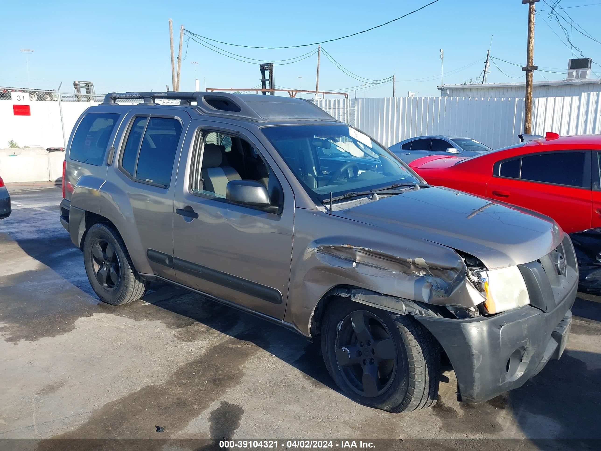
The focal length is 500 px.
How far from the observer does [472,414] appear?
10.6 feet

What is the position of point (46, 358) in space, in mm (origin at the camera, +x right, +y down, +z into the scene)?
(-2041, 1071, 4043)

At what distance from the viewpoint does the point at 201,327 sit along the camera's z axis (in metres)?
4.63

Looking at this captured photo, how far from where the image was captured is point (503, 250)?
2854 mm

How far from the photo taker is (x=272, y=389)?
357 cm

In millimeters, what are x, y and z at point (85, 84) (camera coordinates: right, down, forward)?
(-11469, -7516, 26828)

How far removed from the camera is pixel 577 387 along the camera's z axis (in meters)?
3.52

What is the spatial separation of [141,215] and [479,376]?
3.09 meters

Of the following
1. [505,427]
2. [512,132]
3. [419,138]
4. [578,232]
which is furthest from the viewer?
[512,132]

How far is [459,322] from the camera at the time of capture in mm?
2723

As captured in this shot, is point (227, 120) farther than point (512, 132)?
No

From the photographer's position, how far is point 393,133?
19953 millimetres

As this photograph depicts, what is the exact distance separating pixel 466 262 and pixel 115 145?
3.52 m

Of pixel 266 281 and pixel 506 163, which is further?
pixel 506 163

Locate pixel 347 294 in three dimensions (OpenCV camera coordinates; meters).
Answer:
(0.29, 0.43, 3.11)

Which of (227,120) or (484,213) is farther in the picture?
(227,120)

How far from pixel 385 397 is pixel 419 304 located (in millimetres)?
698

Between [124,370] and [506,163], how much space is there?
438 centimetres

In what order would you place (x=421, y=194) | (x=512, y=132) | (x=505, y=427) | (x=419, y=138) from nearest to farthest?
(x=505, y=427)
(x=421, y=194)
(x=419, y=138)
(x=512, y=132)

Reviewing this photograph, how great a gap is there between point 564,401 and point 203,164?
3187 millimetres

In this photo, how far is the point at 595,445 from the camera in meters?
2.91

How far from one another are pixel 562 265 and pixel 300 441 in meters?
2.06

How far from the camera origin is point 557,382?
3605 mm
